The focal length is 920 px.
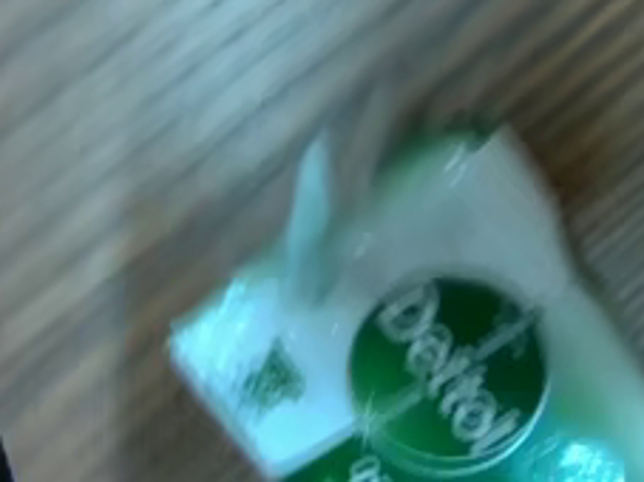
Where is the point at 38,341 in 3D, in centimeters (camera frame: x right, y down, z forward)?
(-4.6, 1.6, 16.2)

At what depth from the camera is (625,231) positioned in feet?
0.49

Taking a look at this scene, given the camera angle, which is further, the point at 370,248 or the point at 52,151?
the point at 52,151

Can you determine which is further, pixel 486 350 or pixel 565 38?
pixel 565 38

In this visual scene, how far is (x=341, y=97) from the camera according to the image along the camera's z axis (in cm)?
14.9

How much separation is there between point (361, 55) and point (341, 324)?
0.154 ft

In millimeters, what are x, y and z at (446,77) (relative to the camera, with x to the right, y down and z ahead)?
(20, -26, 147)

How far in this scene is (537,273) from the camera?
0.403ft

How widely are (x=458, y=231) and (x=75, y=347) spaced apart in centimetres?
7.3

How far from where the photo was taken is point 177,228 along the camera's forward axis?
15.6 centimetres

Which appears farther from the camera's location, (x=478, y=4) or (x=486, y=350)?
(x=478, y=4)

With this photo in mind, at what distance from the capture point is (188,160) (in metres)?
0.15

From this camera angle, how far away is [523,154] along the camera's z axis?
14.8 centimetres

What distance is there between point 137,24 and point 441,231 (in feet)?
0.20

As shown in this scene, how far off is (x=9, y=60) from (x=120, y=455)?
0.07 m

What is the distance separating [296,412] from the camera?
0.419 ft

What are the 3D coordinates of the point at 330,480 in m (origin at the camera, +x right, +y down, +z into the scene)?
(0.002, 0.032, 0.129)

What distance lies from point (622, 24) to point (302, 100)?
0.05 m

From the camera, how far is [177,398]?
0.16 meters

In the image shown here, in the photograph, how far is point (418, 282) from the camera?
12.3 cm

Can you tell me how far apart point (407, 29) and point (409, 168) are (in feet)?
0.11
